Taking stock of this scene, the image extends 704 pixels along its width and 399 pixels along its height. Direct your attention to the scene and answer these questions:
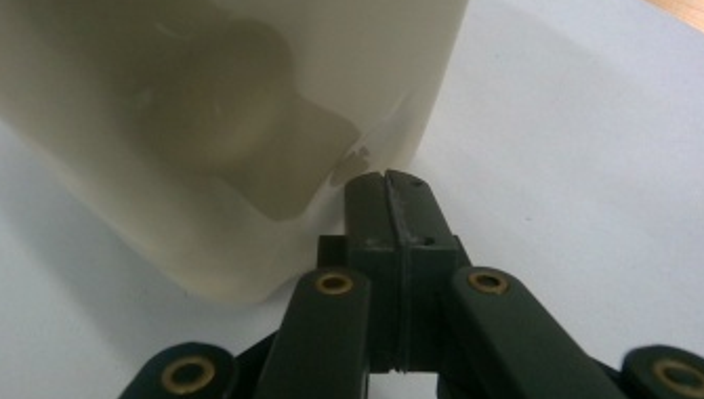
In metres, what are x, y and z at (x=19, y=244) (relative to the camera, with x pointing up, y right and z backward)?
(-0.013, -0.092, -0.124)

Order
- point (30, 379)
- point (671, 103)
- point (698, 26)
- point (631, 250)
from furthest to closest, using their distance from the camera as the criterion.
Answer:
point (698, 26), point (671, 103), point (631, 250), point (30, 379)

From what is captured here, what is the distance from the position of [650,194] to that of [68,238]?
17.2cm

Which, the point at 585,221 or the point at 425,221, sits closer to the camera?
the point at 425,221

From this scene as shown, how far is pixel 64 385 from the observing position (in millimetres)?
109

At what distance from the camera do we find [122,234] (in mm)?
120

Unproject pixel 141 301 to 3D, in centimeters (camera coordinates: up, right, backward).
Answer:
(-2.7, -5.5, -11.9)

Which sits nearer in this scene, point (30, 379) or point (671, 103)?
point (30, 379)

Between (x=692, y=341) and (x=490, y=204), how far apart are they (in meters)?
0.06

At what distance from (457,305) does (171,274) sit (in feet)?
0.23

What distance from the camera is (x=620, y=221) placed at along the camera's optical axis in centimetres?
13.7

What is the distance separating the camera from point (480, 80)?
0.516 ft

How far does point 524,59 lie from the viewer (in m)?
0.16

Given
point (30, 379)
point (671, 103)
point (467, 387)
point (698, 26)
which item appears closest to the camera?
point (467, 387)

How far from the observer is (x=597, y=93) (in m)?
0.16

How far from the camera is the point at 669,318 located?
4.93 inches

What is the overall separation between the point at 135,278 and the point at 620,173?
0.15 meters

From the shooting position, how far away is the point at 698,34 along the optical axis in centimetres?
17.3

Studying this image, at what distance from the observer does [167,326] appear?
0.383 feet

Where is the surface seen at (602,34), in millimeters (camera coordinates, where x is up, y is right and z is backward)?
(62, 94, -170)

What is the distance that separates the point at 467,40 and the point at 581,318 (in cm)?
10.0

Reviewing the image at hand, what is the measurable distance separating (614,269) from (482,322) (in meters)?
0.09

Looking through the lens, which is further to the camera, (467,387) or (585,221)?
(585,221)
